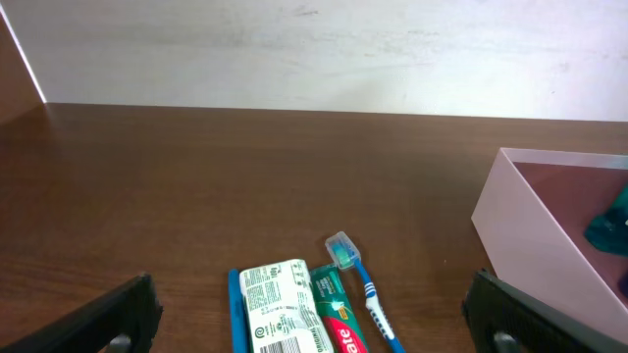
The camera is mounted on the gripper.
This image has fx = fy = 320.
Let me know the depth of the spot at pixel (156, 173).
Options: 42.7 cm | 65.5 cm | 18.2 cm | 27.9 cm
42.7 cm
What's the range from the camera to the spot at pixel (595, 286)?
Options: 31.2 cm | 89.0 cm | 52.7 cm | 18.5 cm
18.5 cm
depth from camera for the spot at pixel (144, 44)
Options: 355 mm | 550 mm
550 mm
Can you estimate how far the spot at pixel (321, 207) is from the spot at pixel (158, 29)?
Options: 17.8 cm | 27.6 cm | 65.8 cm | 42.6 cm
42.6 cm
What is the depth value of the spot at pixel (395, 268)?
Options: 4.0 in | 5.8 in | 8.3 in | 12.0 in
12.0 in
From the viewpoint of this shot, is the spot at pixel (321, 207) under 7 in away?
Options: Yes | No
No
